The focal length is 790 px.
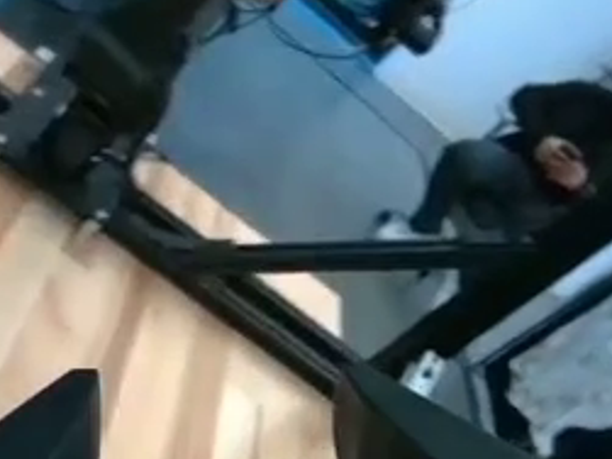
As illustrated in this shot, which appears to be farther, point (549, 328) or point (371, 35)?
point (549, 328)

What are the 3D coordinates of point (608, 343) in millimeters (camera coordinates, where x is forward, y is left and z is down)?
(2862, -988, 386)

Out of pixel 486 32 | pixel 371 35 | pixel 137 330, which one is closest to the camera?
pixel 137 330

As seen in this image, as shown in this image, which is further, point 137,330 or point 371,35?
point 371,35

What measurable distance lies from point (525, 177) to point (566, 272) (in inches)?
103.61

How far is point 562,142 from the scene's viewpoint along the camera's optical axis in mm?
3239

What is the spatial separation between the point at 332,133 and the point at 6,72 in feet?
11.048

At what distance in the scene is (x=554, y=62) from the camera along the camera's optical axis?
4500 mm

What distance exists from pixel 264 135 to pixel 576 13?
1.938 meters

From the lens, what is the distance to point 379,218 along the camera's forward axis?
370.2 cm

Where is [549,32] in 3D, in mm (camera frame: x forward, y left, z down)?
(4465, -1227, -1012)

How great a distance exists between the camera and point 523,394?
3.040m

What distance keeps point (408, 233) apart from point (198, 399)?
9.434 ft

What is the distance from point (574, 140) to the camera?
3.303m

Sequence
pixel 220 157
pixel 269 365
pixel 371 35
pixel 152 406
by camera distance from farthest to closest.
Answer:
1. pixel 220 157
2. pixel 371 35
3. pixel 269 365
4. pixel 152 406

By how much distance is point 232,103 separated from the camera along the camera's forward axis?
135.21 inches

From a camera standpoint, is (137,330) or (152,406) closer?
(152,406)

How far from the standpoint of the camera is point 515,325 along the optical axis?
3334 millimetres

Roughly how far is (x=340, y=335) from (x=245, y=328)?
16.1 cm

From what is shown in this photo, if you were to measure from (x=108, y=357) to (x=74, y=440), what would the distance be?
1.731 ft

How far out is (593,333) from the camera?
296.2 centimetres

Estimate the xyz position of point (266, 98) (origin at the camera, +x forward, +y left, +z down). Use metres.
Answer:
(3.751, 0.198, -0.604)

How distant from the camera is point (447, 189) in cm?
320.6
